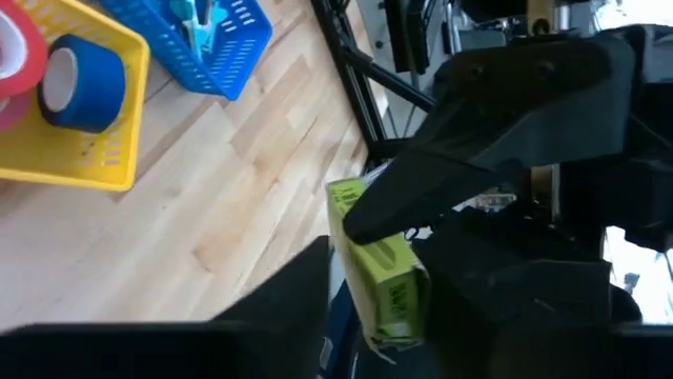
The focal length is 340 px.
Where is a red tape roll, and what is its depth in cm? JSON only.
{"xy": [22, 41], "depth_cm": 18.9}
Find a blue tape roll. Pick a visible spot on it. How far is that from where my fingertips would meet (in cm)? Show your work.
Where the fingertips would meet: pixel (370, 252), depth ~ 11.0 cm
Blue tape roll: pixel (82, 85), depth ~ 20.9 cm
Forward = object depth - fingertip depth = 20.9 - 11.0 = 9.9 cm
Right of the fingertips ~ -17.0 cm
Down from the fingertips ~ -8.6 cm
Straight-line distance = sqrt(forward**2 + right**2 + down**2) = sqrt(9.9**2 + (-17.0)**2 + (-8.6)**2) = 21.5 cm
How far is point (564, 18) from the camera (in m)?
0.106
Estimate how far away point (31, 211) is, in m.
0.231
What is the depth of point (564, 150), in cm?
9.7
